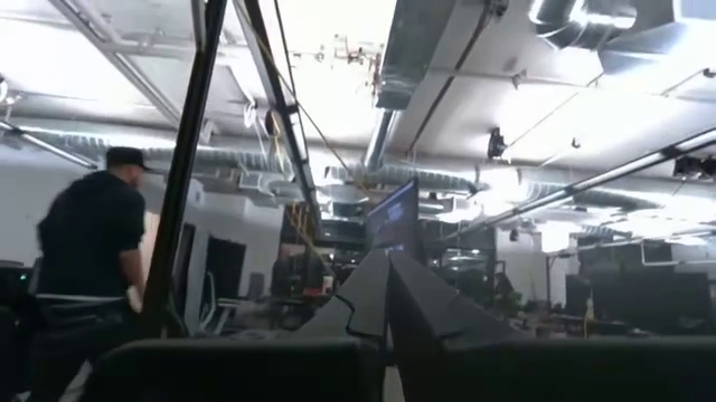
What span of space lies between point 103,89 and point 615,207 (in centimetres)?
619.8

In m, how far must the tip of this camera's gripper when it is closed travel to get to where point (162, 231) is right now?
0.754

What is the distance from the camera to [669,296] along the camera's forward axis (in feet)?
13.974

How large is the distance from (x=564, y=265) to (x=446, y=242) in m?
1.494

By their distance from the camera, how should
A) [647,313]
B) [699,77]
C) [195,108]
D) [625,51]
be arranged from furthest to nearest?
[647,313] > [699,77] > [625,51] > [195,108]

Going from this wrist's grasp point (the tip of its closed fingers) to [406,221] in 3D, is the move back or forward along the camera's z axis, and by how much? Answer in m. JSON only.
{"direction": "forward", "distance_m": 1.064}

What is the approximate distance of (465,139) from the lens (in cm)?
413.6

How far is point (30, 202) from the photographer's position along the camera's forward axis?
414.2cm

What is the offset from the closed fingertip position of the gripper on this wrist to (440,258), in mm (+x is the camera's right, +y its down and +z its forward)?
(1150, 728, 4819)

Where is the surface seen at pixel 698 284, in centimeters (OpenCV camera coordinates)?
(406.6, 95.2, 424.3)

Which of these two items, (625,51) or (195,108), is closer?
(195,108)

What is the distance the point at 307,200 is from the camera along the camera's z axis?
473.4 centimetres

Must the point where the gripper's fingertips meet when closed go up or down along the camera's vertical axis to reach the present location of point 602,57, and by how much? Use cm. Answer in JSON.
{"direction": "up", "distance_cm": 92.4}

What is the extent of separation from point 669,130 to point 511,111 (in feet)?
5.207

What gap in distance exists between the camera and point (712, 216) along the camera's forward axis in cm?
433.7

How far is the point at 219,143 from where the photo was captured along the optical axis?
448.0cm

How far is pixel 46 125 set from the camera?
13.548ft

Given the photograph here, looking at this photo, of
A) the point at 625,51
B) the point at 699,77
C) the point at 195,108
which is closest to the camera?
the point at 195,108

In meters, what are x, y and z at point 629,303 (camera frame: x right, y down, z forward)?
(3.300, 1.198, 4.308)

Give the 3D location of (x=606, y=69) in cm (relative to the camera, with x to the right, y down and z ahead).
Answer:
(161.5, -86.0, 229.6)

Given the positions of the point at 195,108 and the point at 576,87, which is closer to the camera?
the point at 195,108

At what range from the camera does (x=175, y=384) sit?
35 millimetres

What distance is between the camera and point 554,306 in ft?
14.668

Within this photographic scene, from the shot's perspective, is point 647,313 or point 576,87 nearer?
point 576,87

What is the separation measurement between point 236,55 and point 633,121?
379.1 cm

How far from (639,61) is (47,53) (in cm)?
465.9

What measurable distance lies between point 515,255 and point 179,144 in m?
4.793
